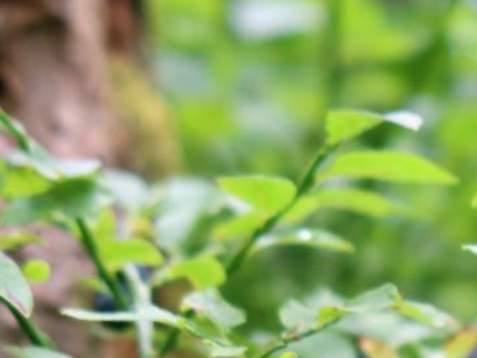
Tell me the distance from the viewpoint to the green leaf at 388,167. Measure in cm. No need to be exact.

21

